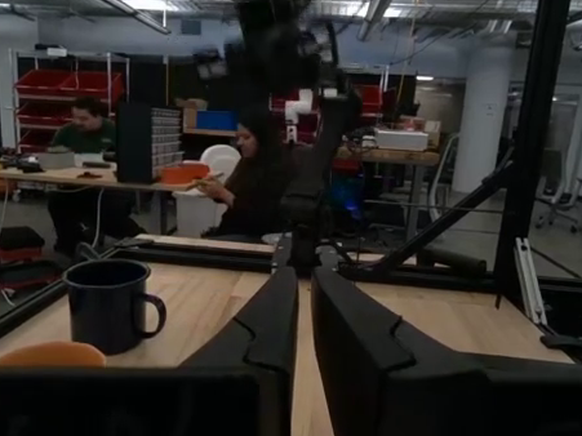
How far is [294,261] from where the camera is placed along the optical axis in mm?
792

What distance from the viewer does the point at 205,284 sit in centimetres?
72.2

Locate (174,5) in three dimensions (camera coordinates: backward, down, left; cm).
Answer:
(-496.3, -256.5, 140.9)

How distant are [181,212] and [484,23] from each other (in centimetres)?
432.9

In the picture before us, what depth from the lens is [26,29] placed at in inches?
195.08

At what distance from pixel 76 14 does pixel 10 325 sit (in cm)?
573.4

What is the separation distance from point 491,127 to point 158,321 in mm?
5383

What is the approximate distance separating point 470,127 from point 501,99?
0.471 meters

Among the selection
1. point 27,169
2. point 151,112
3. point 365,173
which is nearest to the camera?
point 151,112

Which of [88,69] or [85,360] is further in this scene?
[88,69]

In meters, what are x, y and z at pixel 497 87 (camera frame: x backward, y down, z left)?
(-5.080, -1.566, -2.460)

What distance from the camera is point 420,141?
267.2 centimetres

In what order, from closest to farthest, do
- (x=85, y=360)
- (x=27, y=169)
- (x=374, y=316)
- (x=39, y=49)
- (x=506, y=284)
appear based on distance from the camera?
(x=374, y=316) → (x=85, y=360) → (x=506, y=284) → (x=27, y=169) → (x=39, y=49)

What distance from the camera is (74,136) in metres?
2.847

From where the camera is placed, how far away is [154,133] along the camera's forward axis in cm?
222.0

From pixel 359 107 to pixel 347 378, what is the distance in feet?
2.773

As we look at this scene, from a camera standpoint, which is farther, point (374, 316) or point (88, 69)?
point (88, 69)

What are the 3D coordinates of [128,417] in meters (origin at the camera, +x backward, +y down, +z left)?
(-0.035, 0.017, 0.014)

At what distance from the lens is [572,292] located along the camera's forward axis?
0.767 metres

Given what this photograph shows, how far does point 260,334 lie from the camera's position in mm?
69

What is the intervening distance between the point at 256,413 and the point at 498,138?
5762 mm

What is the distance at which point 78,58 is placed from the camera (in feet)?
16.476

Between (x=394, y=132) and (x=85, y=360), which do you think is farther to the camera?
(x=394, y=132)
